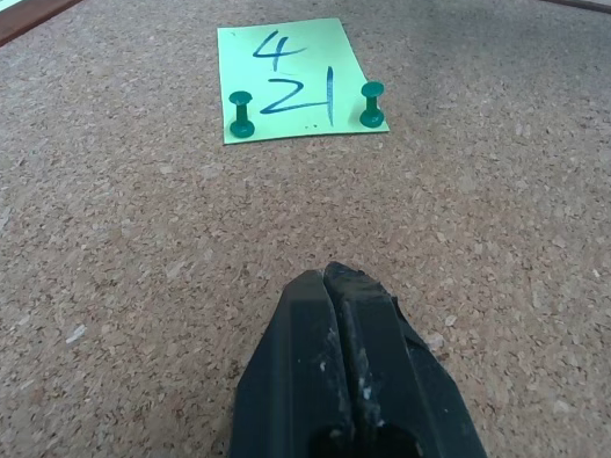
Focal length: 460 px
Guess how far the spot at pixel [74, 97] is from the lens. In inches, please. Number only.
5.9
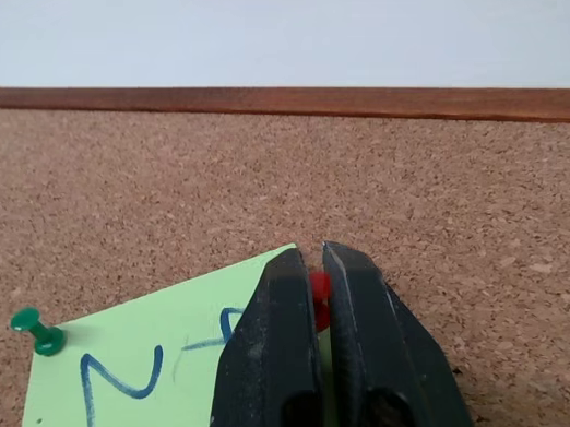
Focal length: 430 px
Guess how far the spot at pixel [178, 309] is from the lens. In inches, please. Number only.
4.4
